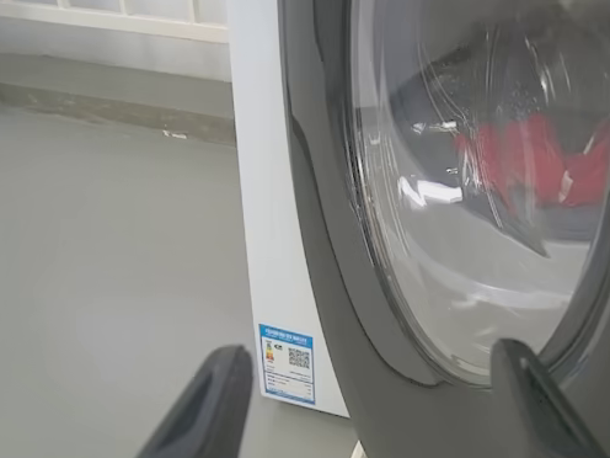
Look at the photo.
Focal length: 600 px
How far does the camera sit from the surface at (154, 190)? 1.35 meters.
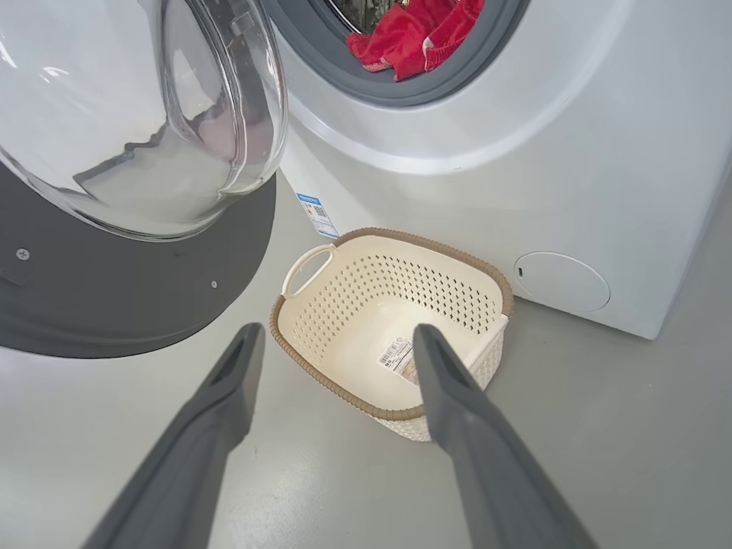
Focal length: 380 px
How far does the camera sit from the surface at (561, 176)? 0.39 meters.
